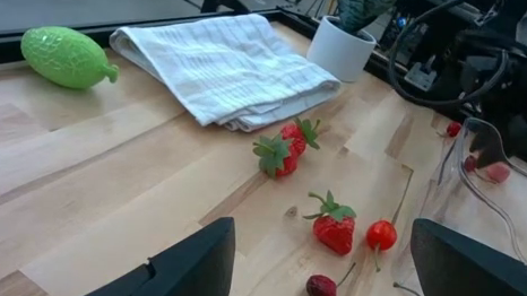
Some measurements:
To place the lime-green fruit seen at x=66, y=57 at the cloth seen at x=244, y=83, which direction across the image would it travel, left or right?
right
If the fingers spread to 10 centimetres, is the lime-green fruit seen at x=66, y=57 too wide for them?
no
